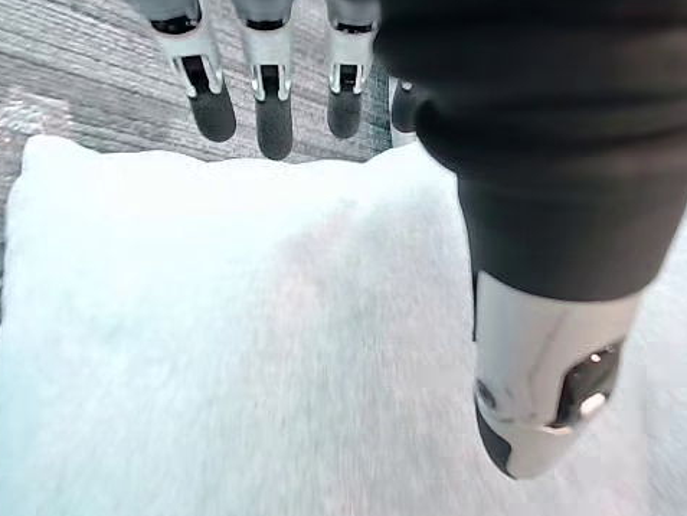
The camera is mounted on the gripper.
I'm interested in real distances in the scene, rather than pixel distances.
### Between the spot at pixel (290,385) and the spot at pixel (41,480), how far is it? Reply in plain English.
In the real scene, the spot at pixel (41,480) and the spot at pixel (290,385) are separated by 7.5 cm, point to point.

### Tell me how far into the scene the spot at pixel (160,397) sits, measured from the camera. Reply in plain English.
The estimated depth of the spot at pixel (160,397) from the camera is 13.3 cm.

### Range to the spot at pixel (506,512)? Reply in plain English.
The distance between the lens and the spot at pixel (506,512) is 11.4 cm.

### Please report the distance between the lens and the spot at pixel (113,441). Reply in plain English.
From where the picture was taken, the spot at pixel (113,441) is about 12.7 cm away.

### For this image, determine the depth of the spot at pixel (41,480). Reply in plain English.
The camera is separated from the spot at pixel (41,480) by 12.6 cm.

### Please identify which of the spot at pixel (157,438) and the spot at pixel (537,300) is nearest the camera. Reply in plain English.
Between the spot at pixel (157,438) and the spot at pixel (537,300), the lens is nearest to the spot at pixel (537,300).

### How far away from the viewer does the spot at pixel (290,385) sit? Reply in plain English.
The distance from the camera to the spot at pixel (290,385) is 13.0 cm.

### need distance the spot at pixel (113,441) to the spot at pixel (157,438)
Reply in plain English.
The estimated distance from the spot at pixel (157,438) to the spot at pixel (113,441) is 1.4 cm.

